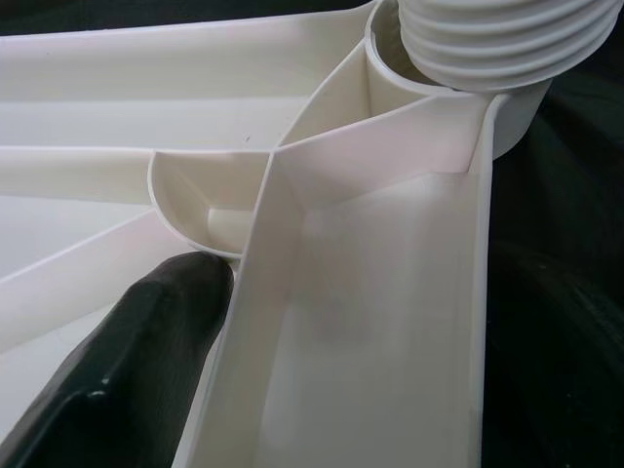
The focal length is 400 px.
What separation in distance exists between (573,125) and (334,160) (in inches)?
2.82

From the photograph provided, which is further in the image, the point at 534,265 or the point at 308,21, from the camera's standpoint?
the point at 308,21

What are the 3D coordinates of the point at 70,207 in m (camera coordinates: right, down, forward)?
(-0.092, -0.011, 0.145)

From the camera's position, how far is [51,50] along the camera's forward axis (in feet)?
0.48

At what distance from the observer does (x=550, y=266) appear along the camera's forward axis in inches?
2.82

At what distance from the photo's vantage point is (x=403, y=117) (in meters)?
0.09

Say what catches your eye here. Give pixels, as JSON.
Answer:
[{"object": "ribbed thread", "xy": [487, 44]}]

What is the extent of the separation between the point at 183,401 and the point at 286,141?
6.5 cm

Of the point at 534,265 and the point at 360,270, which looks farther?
the point at 360,270

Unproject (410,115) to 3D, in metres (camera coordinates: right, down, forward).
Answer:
(0.021, -0.028, 0.090)

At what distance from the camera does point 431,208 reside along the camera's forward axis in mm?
107

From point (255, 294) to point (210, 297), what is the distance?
0.01m

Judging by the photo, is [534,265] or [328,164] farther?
[328,164]

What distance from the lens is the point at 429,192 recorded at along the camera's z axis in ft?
0.36

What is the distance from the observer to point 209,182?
0.12 metres

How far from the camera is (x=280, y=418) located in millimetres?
95

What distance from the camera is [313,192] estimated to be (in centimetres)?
11.2

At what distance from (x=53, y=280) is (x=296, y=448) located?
3.29 inches
